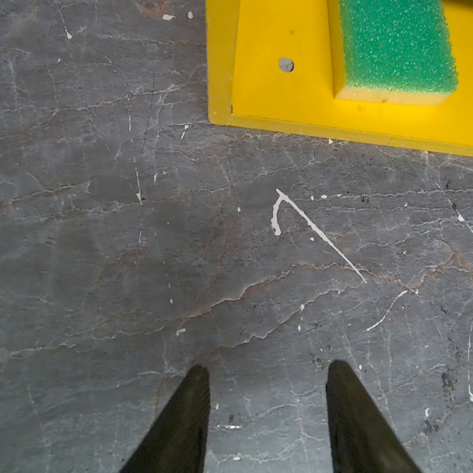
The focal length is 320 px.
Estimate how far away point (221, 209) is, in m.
0.178
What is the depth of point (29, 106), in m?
0.175
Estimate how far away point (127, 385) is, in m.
0.149
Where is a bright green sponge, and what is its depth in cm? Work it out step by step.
Position in the image: (392, 15)
Edge pixels: (329, 22), (444, 13)
Span in the image = √((444 - 329)² + (22 - 13)²) = 115 px
Real span ≈ 7.1 cm
Distance from the camera = focal length × real span / span in the image = 320 × 7.1 / 115 = 19.8 cm
